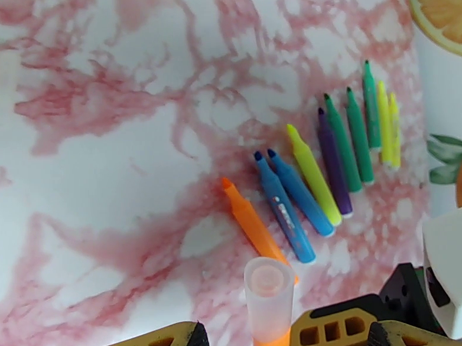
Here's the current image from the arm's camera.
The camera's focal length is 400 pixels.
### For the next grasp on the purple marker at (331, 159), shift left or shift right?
right

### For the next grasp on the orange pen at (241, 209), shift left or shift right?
left

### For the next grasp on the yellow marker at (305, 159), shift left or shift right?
right

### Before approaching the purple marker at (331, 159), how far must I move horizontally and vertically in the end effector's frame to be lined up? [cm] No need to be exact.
right: 7 and down: 12

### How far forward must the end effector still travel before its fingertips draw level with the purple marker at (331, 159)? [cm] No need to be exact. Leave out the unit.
30

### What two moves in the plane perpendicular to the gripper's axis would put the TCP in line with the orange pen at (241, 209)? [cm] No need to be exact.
left: 2 and down: 9

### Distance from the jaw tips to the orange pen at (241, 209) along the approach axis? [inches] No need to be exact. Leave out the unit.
7

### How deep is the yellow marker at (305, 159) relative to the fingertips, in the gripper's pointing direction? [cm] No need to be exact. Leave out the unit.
26

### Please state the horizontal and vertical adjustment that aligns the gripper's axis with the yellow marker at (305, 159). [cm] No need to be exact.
right: 3 and down: 10

